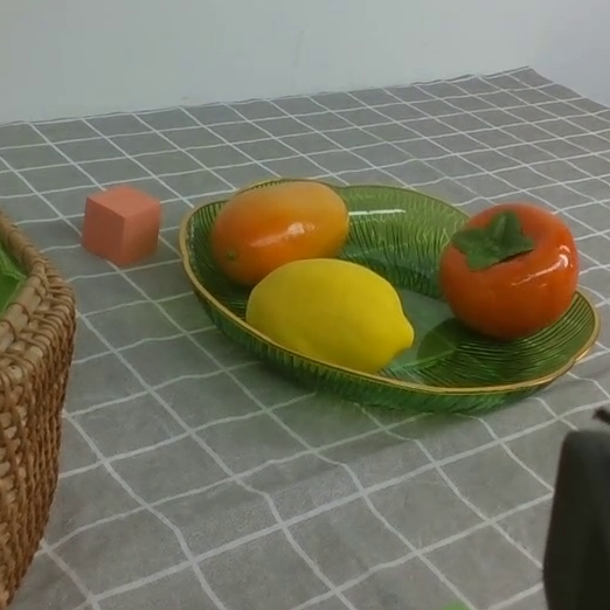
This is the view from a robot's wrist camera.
The plate @ <463, 368> stays where it is. Does the persimmon @ <510, 260> need to move up or down in the image to get there?
Answer: down
Is the persimmon @ <510, 260> less than 0.037 metres wide?
Answer: no
Would moving the plate @ <463, 368> left or right bring it to the horizontal centre of the image?
Answer: left
